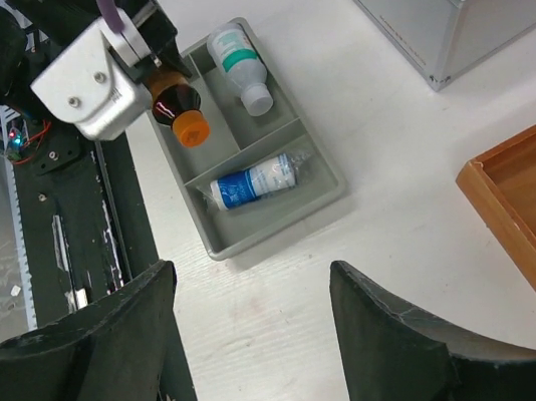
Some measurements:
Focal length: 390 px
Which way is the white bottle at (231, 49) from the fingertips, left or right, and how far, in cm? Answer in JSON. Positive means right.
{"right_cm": -2}

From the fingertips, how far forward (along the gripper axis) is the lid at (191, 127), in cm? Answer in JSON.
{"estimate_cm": 18}

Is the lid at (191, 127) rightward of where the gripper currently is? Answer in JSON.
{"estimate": false}

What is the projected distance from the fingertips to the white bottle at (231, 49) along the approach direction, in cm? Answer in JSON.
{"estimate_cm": 31}

